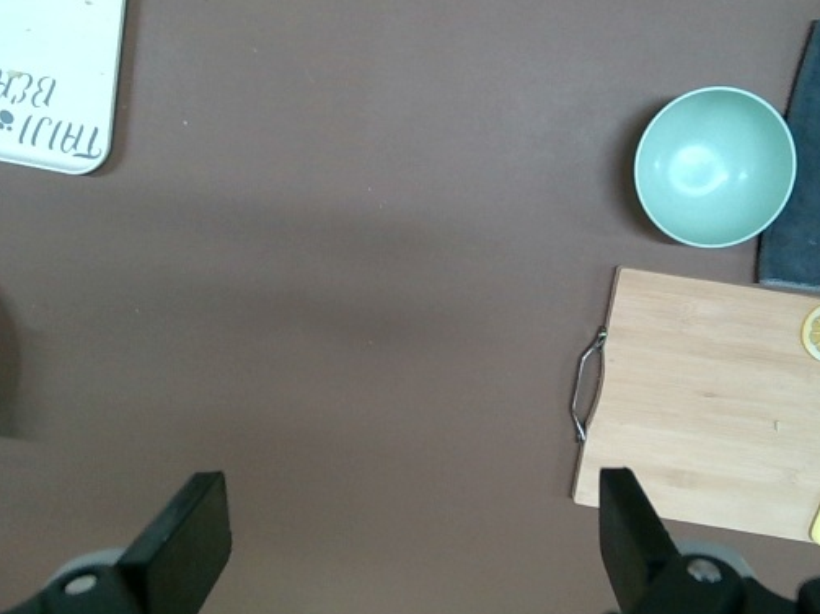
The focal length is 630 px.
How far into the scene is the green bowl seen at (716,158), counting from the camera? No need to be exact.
roughly 0.56 metres
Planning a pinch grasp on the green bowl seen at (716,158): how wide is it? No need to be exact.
roughly 0.13 metres
